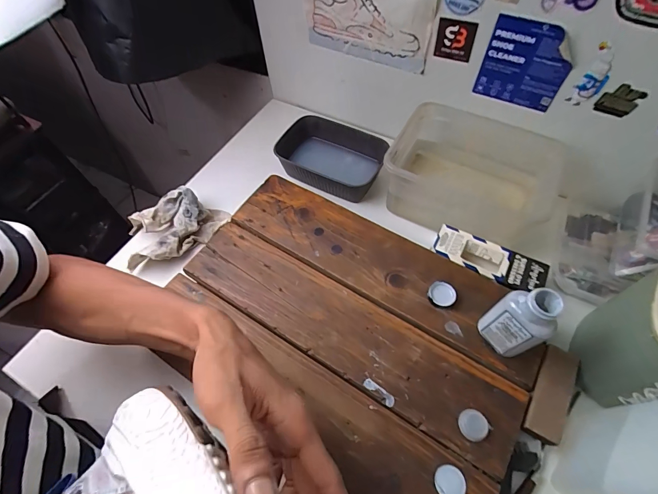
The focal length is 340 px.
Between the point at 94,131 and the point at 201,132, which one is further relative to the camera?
the point at 94,131

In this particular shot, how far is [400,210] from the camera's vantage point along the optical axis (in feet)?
1.639

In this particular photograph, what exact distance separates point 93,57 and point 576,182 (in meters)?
0.765

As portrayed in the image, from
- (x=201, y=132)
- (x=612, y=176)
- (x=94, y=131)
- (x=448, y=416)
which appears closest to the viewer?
(x=448, y=416)

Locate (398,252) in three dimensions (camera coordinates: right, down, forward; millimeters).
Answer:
(91, 7, 437)

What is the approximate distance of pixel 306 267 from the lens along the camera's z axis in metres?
0.430

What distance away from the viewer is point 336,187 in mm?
524

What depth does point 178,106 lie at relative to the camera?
92.1 cm

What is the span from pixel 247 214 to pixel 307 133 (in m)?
0.198

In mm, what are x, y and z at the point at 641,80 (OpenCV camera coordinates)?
(348, -185, 377)

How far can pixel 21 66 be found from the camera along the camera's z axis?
3.059ft

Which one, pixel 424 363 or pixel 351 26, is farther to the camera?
pixel 351 26

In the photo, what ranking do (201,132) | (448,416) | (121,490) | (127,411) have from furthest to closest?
(201,132) → (448,416) → (127,411) → (121,490)

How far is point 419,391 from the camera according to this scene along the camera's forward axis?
351 millimetres

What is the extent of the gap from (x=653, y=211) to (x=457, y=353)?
26.8cm

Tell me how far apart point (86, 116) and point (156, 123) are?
24.3 cm

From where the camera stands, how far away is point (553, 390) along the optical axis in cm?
35.1

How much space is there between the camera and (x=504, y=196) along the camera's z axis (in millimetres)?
493

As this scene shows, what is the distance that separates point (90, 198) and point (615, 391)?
140.8cm

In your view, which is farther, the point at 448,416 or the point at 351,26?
the point at 351,26

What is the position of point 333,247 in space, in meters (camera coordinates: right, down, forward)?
(0.006, 0.001, 0.444)

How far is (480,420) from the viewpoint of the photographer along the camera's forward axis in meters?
0.333

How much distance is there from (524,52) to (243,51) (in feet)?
1.619
